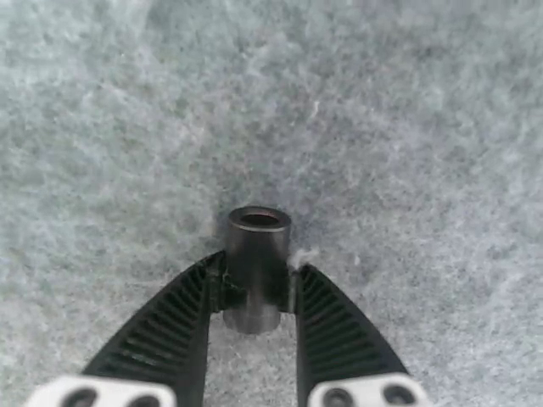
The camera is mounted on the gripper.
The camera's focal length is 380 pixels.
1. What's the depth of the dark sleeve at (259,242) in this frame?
~10.4 cm
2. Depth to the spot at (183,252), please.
~12.7 cm
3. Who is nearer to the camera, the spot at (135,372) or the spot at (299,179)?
The spot at (135,372)
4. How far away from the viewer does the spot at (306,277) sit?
~11.5 cm
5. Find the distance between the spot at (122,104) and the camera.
~11.1 cm
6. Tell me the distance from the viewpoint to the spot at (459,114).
~11.4 cm
